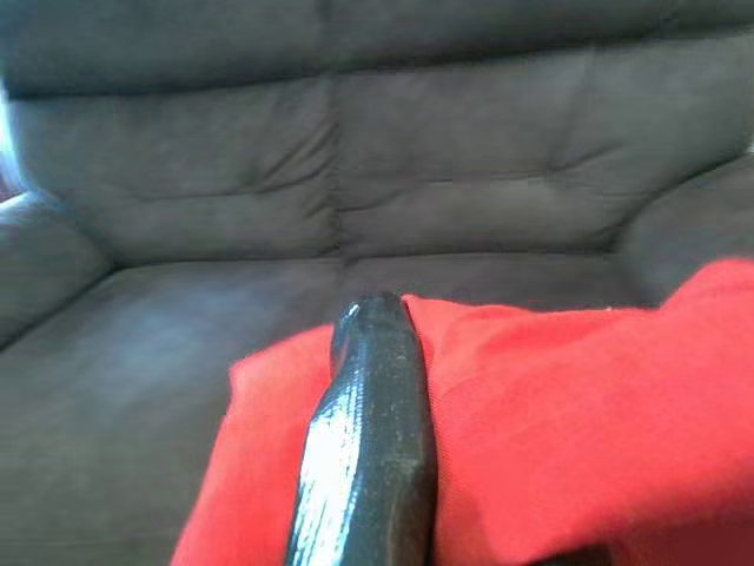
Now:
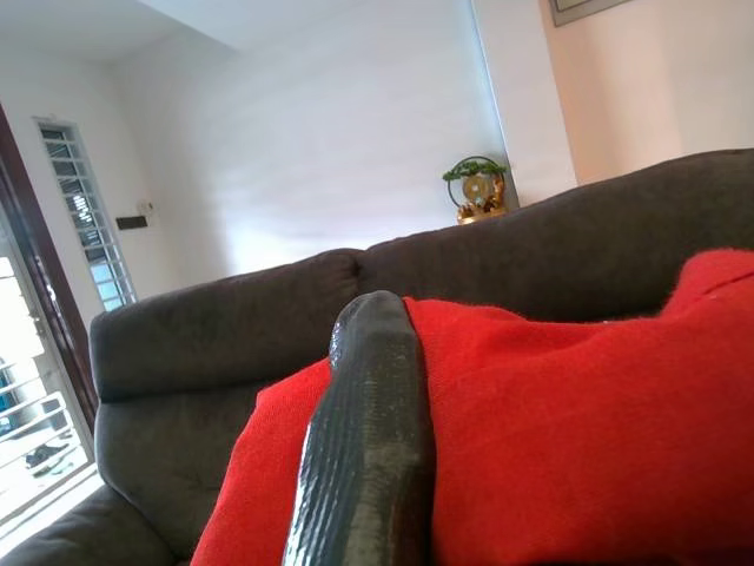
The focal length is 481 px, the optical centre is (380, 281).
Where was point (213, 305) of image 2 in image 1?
out of view
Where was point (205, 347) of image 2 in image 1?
[137, 35]
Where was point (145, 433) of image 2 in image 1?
[67, 135]
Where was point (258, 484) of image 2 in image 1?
on the gripper
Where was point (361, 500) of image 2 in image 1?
moved
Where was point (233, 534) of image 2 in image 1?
on the gripper
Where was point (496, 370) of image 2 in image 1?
on the gripper
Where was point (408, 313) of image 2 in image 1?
on the gripper
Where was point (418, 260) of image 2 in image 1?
out of view
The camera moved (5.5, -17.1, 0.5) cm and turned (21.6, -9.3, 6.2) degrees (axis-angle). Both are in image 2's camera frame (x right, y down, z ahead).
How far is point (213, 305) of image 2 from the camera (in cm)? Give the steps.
Same point in image 1: out of view, so can't triangulate
Depth: about 95.4 cm
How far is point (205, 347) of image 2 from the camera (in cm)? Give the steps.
Same point in image 1: (137, 35)
Lens distortion: small
With the camera's turn undone = (137, 35) rotated by (-21.6, 9.3, -6.2) degrees = (234, 262)
Disparity in y = 262 - 347 = -85 px
Pixels from centre = 262 - 281 = -19 px
Depth = (focal length * move down - pixels from centre * move ahead) / disparity = (481 * (-17.1) - (-19) * 0.5) / (-85) = (-8225.1 - (-9.5)) / (-85) = -8215.6 / (-85) = 96.7 cm
